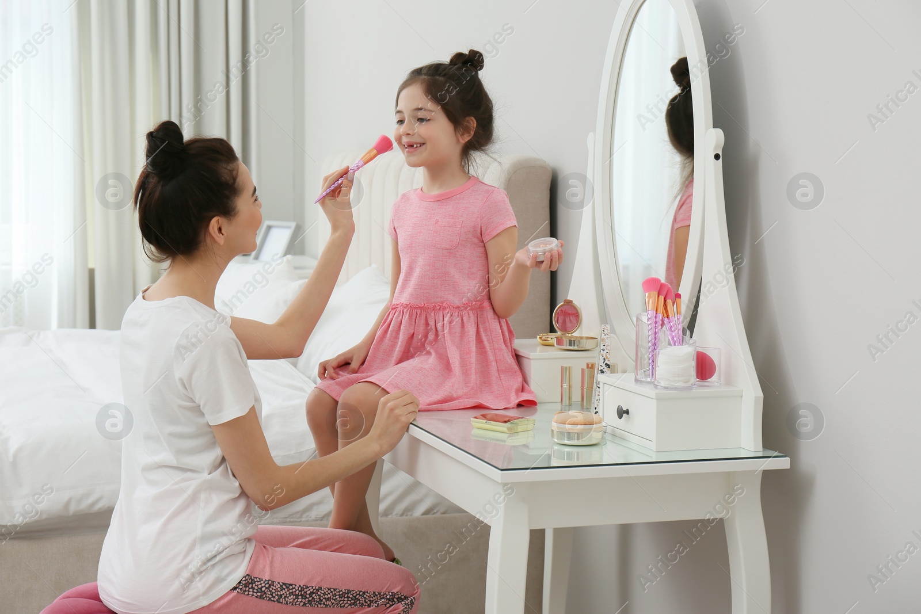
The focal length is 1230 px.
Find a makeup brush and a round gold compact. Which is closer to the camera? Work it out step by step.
Makeup brush: at (651, 317), depth ≈ 190.9 cm
Round gold compact: at (567, 328), depth ≈ 229.2 cm
Depths: 190.9 < 229.2
Closer: makeup brush
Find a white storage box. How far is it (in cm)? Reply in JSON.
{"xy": [672, 415], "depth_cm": 181.0}
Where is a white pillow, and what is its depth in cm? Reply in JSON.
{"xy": [345, 319], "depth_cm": 309.1}
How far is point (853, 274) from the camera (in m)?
1.76
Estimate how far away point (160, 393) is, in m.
1.78
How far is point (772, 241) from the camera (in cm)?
192.8
